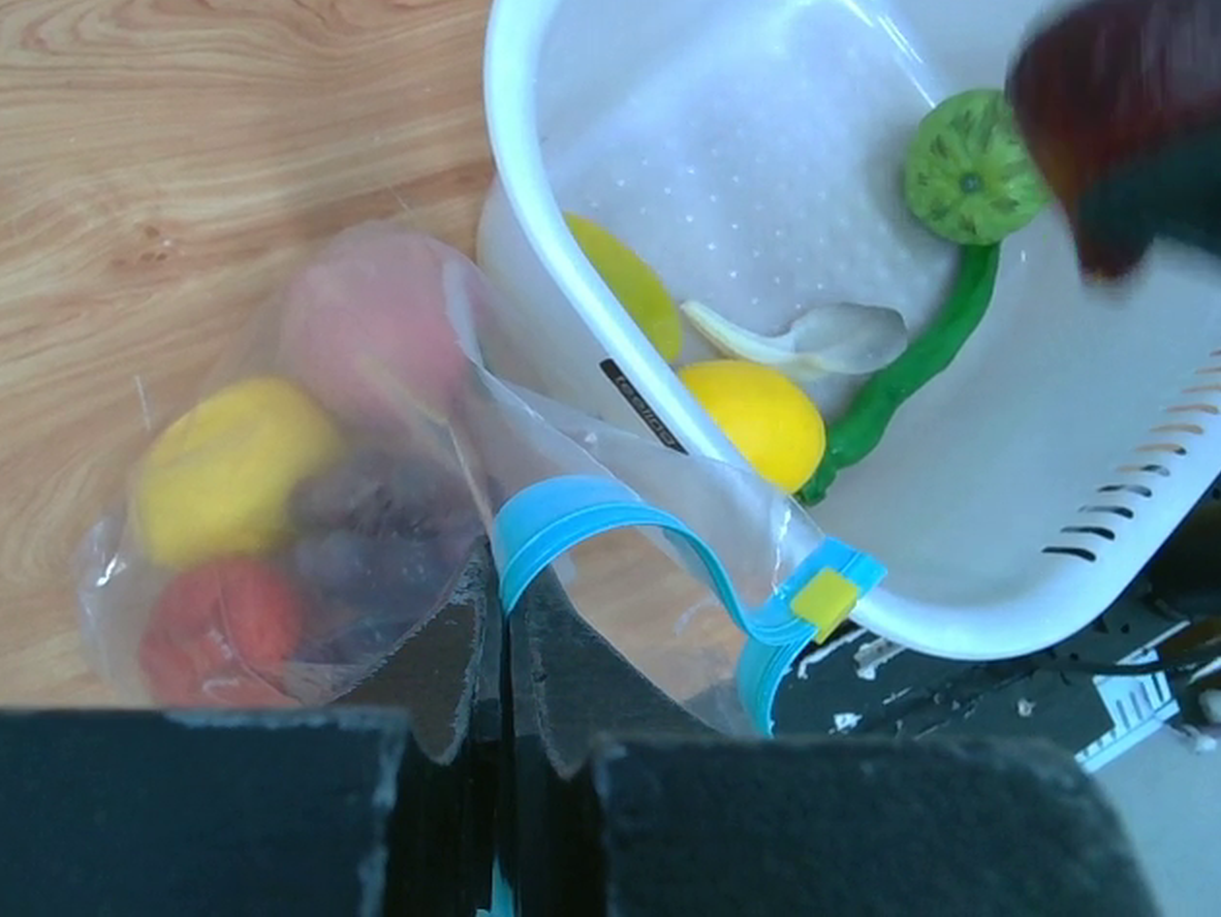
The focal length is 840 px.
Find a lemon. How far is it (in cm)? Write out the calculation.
Pixel: (758, 408)
Endpoints: (720, 361), (813, 473)
Apparent span = sqrt((813 - 720)^2 + (473 - 361)^2) = 146 px
Real span: about 6.4 cm
Distance = focal length * real span / apparent span = 840 * 6.4 / 146 = 36.8 cm
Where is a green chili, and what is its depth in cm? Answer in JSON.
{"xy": [896, 382], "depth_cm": 41.5}
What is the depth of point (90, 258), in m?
0.344
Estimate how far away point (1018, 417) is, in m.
0.401
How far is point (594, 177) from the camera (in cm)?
40.6
